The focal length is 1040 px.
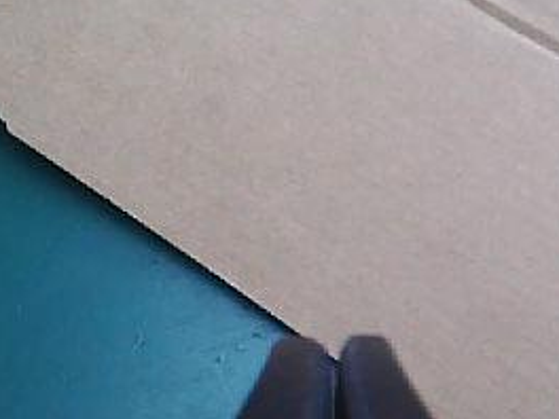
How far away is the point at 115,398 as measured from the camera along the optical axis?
0.860ft

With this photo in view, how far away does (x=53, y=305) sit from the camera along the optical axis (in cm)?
27.3

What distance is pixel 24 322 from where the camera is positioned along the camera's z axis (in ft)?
0.89

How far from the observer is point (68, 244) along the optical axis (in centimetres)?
28.0

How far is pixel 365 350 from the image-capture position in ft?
0.38
